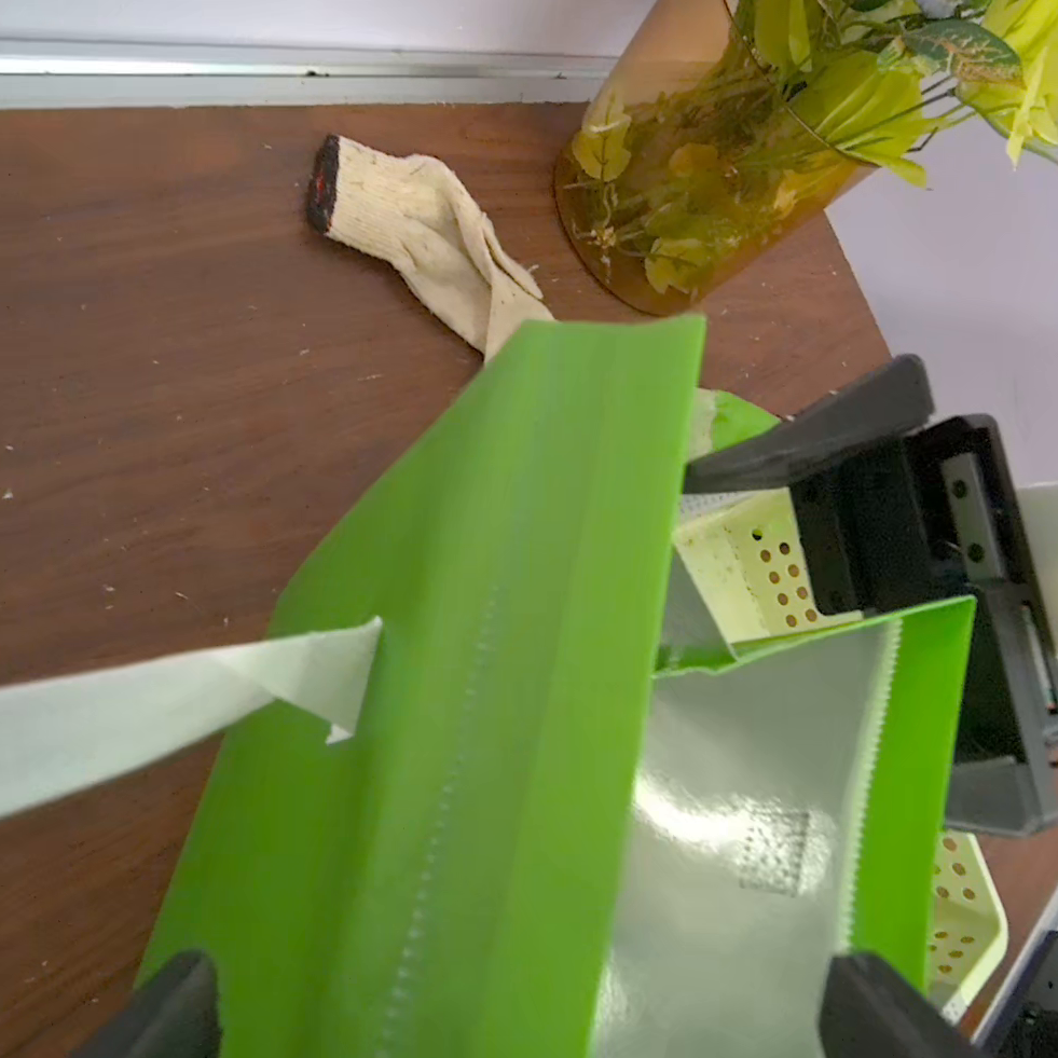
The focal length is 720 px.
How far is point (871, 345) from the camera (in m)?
0.687
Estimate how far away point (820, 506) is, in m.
0.276
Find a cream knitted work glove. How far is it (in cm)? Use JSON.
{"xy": [394, 210], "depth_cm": 42.7}
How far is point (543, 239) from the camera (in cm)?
50.1
